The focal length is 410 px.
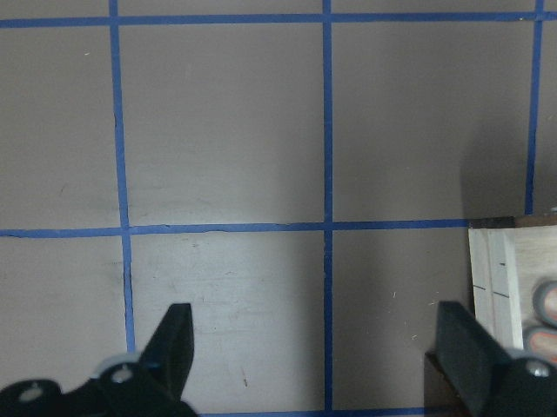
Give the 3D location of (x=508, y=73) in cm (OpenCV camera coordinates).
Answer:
(25.7, -15.5, 46.8)

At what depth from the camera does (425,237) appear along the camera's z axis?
0.49 meters

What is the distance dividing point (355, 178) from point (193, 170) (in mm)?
189

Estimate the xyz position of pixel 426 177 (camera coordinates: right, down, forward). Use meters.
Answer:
(0.166, -0.035, 0.479)

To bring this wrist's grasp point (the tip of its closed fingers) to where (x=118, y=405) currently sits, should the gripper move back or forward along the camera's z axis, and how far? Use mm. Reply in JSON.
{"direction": "back", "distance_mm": 74}

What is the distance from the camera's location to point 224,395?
0.50 meters

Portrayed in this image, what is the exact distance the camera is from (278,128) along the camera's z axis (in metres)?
0.47

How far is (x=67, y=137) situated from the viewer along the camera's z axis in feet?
1.53

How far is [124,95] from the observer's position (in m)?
0.46

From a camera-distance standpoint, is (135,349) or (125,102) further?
(135,349)

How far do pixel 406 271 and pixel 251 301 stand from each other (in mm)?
190

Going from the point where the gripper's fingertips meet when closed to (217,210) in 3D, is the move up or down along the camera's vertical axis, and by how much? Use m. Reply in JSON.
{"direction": "up", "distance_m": 0.035}

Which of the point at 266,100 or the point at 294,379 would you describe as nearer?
the point at 266,100

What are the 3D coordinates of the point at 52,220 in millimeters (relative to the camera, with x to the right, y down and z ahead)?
(-274, 15, 477)

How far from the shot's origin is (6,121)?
0.46 meters

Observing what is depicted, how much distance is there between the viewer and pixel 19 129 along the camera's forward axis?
0.47m

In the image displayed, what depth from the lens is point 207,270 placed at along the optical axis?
486 mm

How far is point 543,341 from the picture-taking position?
1.271ft

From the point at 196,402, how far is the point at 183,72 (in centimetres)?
39.8

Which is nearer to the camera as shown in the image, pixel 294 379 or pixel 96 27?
pixel 96 27

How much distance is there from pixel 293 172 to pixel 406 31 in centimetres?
20.5

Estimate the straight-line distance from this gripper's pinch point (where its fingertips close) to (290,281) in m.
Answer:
0.33

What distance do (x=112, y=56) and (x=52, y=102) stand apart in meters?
0.09

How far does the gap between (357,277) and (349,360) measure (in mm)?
106

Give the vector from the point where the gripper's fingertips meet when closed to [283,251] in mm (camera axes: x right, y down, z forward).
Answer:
(-15, 14, 326)
